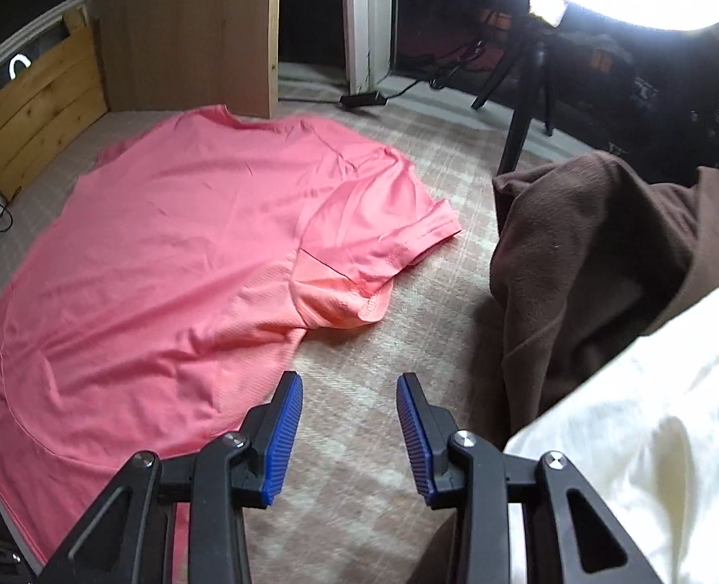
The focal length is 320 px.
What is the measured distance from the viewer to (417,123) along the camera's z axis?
34.1 cm

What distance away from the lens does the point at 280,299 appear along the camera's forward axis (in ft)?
0.686

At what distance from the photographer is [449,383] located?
0.614ft

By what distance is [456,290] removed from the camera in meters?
0.222

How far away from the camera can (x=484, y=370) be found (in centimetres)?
19.1

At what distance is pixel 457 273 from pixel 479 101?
28.4 centimetres

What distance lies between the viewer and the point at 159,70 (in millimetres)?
371

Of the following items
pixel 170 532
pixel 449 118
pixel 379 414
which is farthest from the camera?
pixel 449 118

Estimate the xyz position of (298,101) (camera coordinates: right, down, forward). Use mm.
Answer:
(-84, -270, 380)

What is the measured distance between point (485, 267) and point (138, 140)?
0.486 m

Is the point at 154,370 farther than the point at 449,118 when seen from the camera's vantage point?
No

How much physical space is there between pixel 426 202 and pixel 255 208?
14.7 cm

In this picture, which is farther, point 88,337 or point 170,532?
point 88,337

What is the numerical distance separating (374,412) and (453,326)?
0.079 m

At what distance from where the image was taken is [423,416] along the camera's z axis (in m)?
0.089

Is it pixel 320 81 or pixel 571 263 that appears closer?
pixel 571 263

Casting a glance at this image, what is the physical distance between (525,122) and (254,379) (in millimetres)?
315

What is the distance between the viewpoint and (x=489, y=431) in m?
0.170

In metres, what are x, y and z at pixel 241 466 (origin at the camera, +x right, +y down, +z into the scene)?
(-0.030, 0.045, 0.069)

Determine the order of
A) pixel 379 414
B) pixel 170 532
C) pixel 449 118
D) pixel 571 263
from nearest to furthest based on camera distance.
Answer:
pixel 170 532
pixel 571 263
pixel 379 414
pixel 449 118

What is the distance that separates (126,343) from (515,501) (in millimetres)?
257

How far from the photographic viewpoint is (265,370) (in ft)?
0.615

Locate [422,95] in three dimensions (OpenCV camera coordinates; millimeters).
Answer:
(92, -279, 378)
